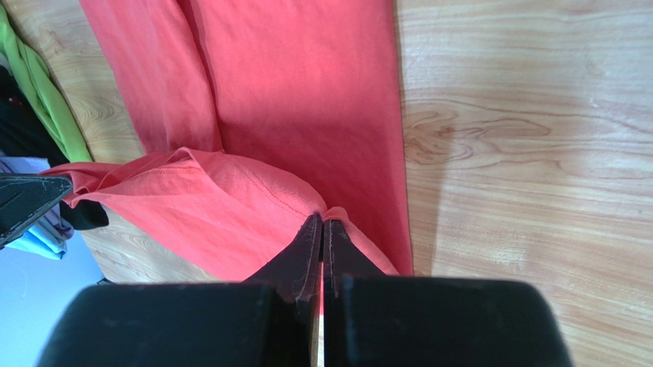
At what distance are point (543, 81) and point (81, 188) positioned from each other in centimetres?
34.4

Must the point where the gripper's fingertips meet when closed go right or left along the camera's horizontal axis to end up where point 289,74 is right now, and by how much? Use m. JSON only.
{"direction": "left", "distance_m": 0.022}

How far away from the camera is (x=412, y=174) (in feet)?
0.697

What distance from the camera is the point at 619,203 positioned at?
0.526 ft

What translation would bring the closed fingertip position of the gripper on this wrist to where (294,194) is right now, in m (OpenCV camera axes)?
(-0.016, -0.010, 0.041)

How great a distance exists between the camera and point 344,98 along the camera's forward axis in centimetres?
21.2

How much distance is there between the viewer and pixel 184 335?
31 millimetres

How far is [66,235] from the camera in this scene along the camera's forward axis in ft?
1.561

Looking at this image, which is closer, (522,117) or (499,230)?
(522,117)

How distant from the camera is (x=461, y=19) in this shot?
160mm

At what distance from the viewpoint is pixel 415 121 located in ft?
0.641

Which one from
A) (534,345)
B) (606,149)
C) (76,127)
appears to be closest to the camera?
(534,345)

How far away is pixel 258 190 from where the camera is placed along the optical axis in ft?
0.668

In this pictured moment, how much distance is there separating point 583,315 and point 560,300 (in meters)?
0.014

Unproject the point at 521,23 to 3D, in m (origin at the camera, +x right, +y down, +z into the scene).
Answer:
(0.091, -0.073, 0.148)

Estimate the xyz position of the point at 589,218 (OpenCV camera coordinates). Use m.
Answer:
(0.141, 0.019, 0.171)

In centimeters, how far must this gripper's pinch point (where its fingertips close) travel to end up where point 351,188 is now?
9.6

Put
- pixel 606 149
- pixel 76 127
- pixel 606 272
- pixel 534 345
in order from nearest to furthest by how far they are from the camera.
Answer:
pixel 534 345, pixel 606 149, pixel 606 272, pixel 76 127

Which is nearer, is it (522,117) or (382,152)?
(522,117)

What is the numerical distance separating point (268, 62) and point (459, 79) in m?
0.129

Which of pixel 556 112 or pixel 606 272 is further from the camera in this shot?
pixel 606 272

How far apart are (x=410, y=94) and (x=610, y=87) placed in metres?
0.089

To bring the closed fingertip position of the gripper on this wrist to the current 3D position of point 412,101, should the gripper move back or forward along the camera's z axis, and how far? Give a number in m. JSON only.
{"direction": "forward", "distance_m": 0.041}

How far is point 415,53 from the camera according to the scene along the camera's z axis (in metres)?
0.178

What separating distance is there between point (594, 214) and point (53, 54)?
0.534m

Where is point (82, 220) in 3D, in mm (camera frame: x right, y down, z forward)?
(-345, 55, 469)

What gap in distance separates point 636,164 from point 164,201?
0.287m
